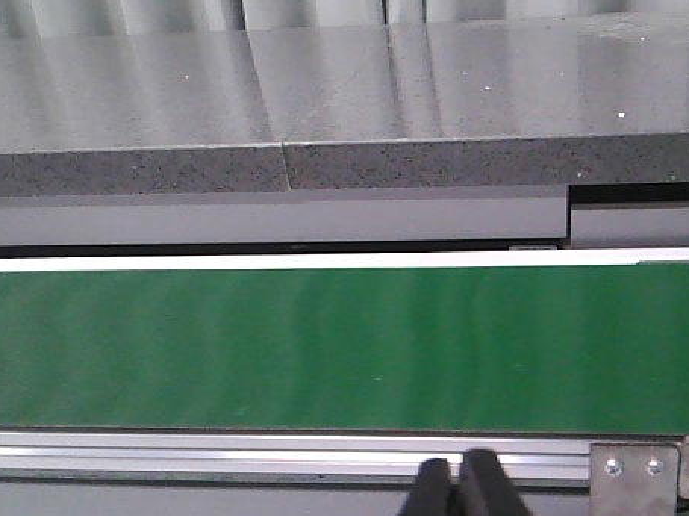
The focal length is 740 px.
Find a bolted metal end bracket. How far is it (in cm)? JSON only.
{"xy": [632, 475], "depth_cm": 29.1}
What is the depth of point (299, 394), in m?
0.326
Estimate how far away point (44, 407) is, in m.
0.329
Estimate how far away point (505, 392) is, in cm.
31.7
